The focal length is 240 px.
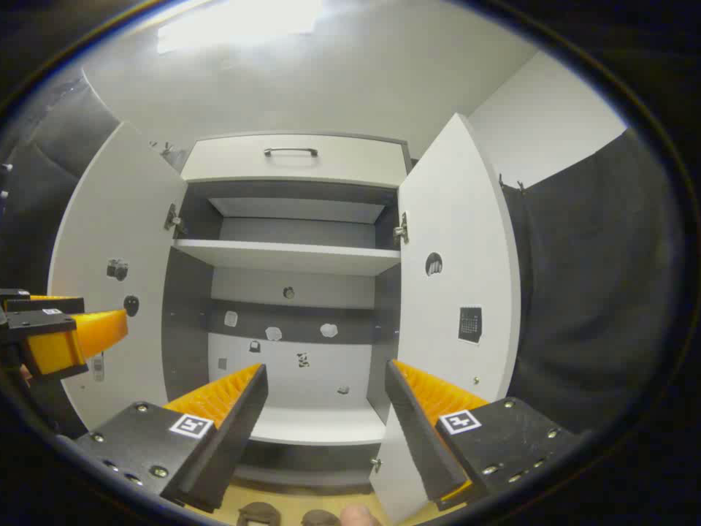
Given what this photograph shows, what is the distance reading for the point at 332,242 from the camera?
712 mm

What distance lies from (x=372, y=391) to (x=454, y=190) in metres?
0.609

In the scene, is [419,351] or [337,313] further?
[337,313]

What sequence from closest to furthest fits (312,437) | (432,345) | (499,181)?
(432,345) < (312,437) < (499,181)

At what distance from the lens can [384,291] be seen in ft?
1.956

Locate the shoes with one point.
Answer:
[257,513]

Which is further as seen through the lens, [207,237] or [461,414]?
[207,237]

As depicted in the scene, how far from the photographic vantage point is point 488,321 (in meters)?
0.196

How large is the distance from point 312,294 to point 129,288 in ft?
1.608

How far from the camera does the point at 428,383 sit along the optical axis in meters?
0.112

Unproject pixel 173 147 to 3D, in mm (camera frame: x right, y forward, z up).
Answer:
(-765, 703, 600)

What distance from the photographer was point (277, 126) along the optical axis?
1609 millimetres

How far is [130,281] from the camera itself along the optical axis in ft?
0.818

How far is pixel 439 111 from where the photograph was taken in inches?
58.41

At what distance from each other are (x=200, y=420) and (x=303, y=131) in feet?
1.947

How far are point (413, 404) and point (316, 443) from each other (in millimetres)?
484

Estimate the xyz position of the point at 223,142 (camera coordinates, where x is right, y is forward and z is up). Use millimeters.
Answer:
(-287, 426, 326)

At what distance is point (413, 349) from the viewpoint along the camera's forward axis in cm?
35.3
